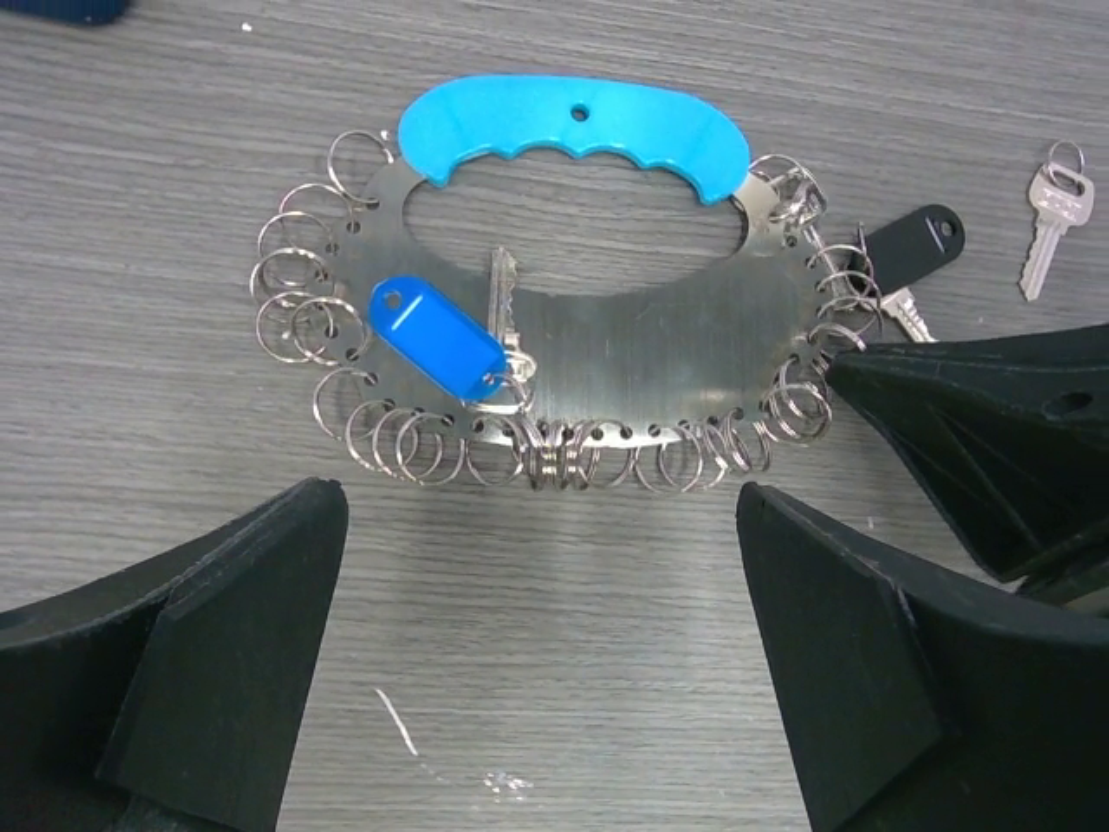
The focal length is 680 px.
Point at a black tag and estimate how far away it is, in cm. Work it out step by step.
Position in the image: (919, 243)
Opposite edges: (901, 217), (929, 273)
Apparent size = sqrt((929 - 901)^2 + (273 - 217)^2) = 63 px
True size: about 2.2 cm
Depth = focal length * true size / apparent size = 680 * 2.2 / 63 = 23.7 cm
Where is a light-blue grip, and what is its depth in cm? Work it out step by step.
Position in the image: (472, 117)
Opposite edges: (399, 124), (747, 147)
Apparent size = sqrt((747 - 399)^2 + (147 - 124)^2) = 349 px
True size: about 11.5 cm
Depth = focal length * true size / apparent size = 680 * 11.5 / 349 = 22.4 cm
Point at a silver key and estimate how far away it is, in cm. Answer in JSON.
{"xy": [1061, 208], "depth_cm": 24.9}
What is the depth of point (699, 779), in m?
0.218
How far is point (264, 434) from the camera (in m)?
0.209
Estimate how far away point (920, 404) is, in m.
0.191
